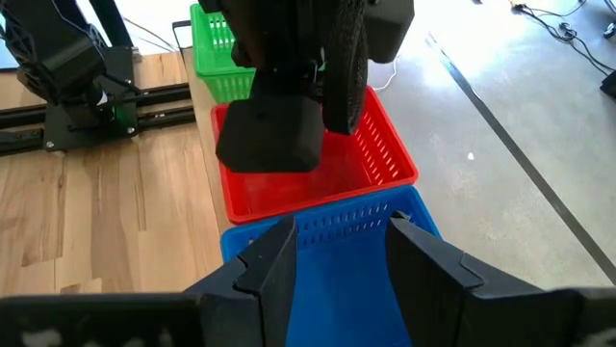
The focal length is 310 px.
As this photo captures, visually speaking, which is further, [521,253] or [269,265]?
[521,253]

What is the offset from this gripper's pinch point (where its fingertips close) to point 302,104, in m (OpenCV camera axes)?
(-0.018, -0.059, 0.076)

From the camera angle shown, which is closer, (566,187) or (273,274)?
(273,274)

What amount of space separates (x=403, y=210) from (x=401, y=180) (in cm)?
2.8

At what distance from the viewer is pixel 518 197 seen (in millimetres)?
1612

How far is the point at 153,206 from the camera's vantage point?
44.4 cm

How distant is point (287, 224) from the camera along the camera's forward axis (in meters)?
0.097

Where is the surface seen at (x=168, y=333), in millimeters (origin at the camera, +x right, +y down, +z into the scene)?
(-17, 18, 35)

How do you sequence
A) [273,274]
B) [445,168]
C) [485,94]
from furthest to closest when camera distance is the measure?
1. [485,94]
2. [445,168]
3. [273,274]

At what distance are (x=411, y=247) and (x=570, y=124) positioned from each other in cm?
247.4

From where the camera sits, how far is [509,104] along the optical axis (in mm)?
1996

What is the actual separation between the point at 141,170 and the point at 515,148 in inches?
76.47

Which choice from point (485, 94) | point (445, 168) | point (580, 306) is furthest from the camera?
point (485, 94)

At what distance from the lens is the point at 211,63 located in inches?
13.72

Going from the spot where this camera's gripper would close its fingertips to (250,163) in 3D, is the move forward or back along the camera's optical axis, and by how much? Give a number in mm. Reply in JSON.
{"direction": "forward", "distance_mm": 71}

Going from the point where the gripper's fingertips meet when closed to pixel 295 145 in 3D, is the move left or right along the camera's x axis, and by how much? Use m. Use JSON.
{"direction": "left", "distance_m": 0.022}

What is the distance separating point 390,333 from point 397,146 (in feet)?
0.515

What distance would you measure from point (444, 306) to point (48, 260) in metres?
0.493

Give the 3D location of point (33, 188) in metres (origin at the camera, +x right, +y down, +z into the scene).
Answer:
(-0.400, 0.020, 0.437)

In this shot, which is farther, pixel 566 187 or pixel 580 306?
pixel 566 187

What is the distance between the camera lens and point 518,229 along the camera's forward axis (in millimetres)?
1503

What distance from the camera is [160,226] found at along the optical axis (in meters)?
0.430

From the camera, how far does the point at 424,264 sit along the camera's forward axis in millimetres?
76

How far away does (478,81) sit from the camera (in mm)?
2087

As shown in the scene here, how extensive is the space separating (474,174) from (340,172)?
1.552m

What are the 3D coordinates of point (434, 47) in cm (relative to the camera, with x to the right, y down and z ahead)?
(85.2, -90.8, 223.8)

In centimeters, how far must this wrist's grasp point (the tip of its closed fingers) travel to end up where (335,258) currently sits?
17.8
